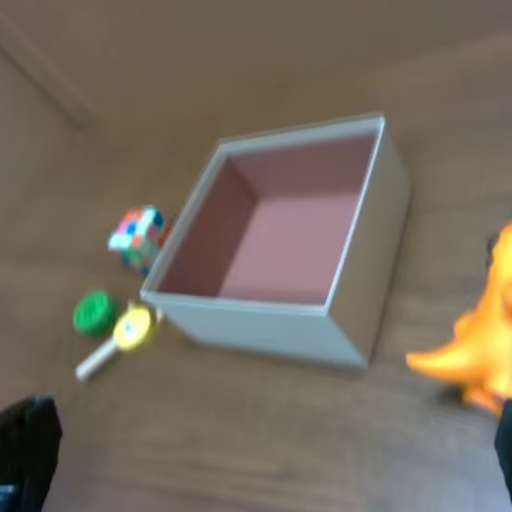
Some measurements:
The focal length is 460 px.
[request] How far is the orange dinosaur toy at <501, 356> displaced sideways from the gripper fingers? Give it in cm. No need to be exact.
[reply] 14 centimeters to the right
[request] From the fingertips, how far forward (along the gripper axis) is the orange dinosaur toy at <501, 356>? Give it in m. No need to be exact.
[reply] 0.16 meters
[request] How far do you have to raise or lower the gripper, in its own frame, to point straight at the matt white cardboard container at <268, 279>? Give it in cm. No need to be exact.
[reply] 15 centimeters down
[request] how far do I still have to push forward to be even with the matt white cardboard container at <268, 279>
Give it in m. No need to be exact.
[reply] 0.35 meters
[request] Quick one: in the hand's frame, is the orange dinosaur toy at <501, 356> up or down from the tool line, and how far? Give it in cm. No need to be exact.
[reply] 10 centimeters down
